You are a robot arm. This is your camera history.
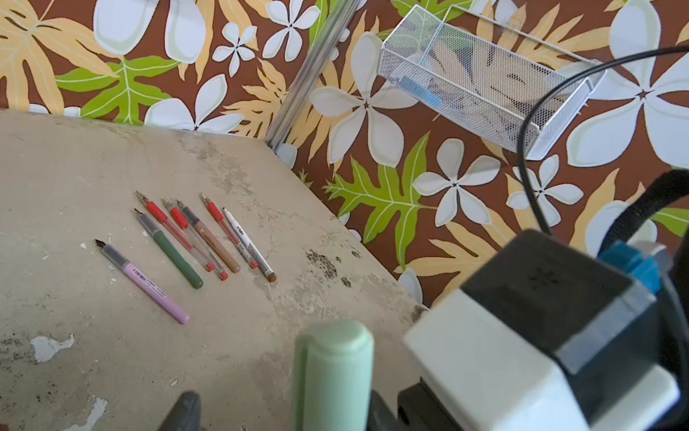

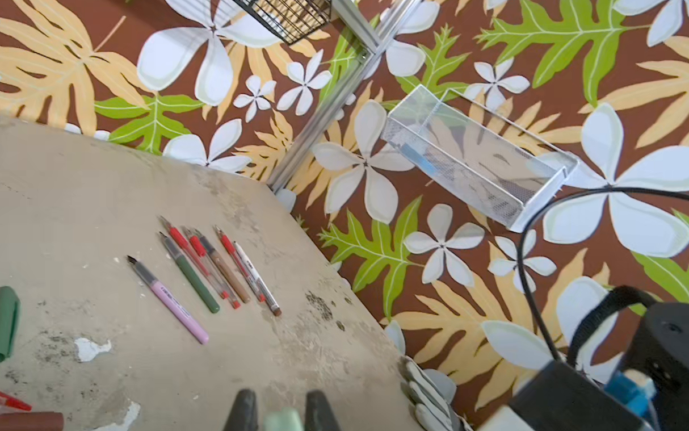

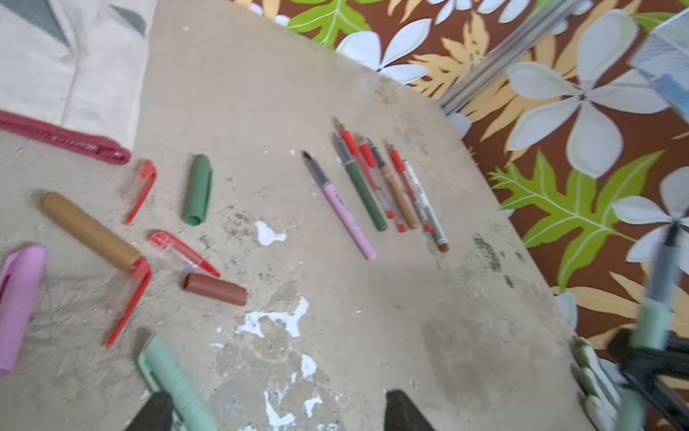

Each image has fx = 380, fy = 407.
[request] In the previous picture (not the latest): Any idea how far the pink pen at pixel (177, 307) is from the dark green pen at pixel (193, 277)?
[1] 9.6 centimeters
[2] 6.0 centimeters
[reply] [2] 6.0 centimeters
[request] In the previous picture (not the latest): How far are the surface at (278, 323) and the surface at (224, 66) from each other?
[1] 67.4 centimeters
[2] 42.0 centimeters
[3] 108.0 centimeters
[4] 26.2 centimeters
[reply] [2] 42.0 centimeters
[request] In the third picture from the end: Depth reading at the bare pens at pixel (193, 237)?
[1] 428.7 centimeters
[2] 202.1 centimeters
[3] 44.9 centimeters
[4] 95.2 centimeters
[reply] [3] 44.9 centimeters
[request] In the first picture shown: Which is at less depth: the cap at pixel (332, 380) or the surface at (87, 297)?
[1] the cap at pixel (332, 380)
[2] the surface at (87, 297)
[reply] [1] the cap at pixel (332, 380)
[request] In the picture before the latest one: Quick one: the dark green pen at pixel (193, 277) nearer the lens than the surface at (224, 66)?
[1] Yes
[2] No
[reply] [1] Yes
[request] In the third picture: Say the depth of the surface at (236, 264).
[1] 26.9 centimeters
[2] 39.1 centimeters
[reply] [1] 26.9 centimeters
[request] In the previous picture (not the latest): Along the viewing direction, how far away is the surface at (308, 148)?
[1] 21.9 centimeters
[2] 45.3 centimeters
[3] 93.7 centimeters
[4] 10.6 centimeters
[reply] [3] 93.7 centimeters
